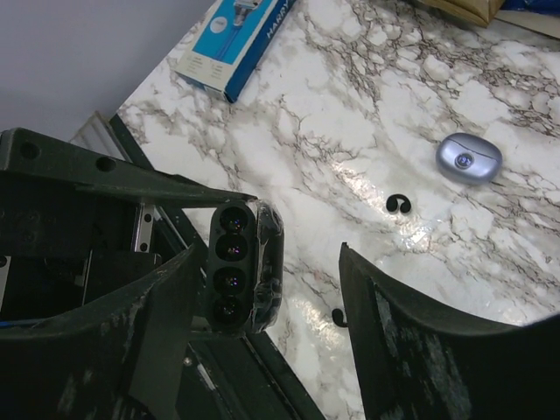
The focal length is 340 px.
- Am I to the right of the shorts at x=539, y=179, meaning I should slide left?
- I can't see the shorts here.
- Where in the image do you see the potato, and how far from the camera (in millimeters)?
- I can't find the potato in this picture.
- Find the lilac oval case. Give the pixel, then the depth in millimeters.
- x=468, y=157, 346 millimeters
